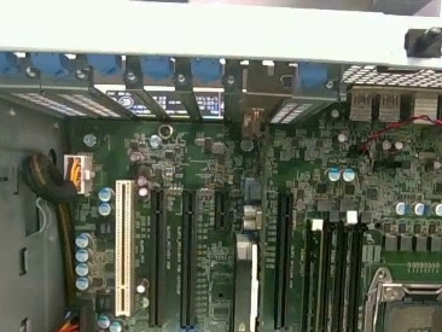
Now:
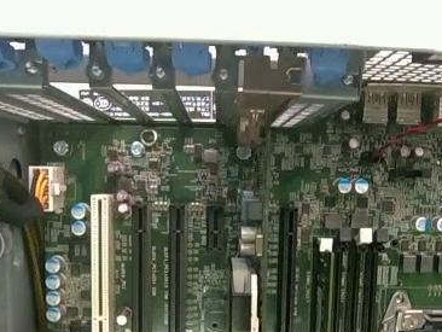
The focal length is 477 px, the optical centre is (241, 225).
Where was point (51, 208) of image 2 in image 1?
[82, 191]
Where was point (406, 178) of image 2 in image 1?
[387, 168]
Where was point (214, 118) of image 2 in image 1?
[222, 116]
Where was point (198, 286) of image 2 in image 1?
[207, 261]
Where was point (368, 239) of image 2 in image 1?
[354, 220]
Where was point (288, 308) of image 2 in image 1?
[284, 281]
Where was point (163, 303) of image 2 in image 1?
[176, 275]
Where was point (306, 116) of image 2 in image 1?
[298, 114]
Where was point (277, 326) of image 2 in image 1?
[274, 296]
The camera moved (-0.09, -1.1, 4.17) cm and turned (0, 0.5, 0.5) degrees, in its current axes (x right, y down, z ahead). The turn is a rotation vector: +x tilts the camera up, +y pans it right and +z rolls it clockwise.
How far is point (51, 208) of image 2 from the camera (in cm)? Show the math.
Match in image 1: (82, 191)
Lens distortion: small
Corrected for the turn = (82, 191) rotated by (0, -0.5, -0.5) degrees = (77, 192)
Parallax in x = 77 - 51 = 26 px
Pixels from centre = 77 - 241 = -164 px
Depth = (focal length * move right - pixels from centre * move ahead) / parallax = (477 * (-0.09) - (-164) * 4.17) / 26 = (-42.93 - (-683.88)) / 26 = 640.95 / 26 = 24.7 cm
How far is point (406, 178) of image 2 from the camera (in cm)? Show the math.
Match in image 1: (387, 168)
Lens distortion: small
Corrected for the turn = (387, 168) rotated by (0, -0.5, -0.5) degrees = (382, 167)
Parallax in x = 382 - 406 = -24 px
Pixels from centre = 382 - 241 = 141 px
Depth = (focal length * move right - pixels from centre * move ahead) / parallax = (477 * (-0.09) - 141 * 4.17) / (-24) = (-42.93 - 587.97) / (-24) = -630.9 / (-24) = 26.3 cm
